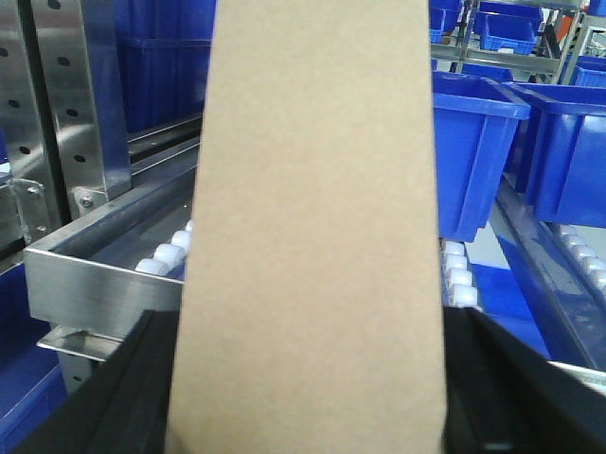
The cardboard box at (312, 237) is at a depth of 8.8 cm.
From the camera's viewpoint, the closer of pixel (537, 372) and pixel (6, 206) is pixel (537, 372).
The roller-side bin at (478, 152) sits 54.5 cm from the camera.
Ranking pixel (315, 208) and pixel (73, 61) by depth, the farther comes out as pixel (73, 61).
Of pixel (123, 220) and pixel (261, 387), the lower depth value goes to pixel (261, 387).
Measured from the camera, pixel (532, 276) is 49.9 cm away.
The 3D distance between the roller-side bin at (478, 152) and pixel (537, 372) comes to 50.1 cm.
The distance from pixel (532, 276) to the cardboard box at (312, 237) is 48.1 cm.
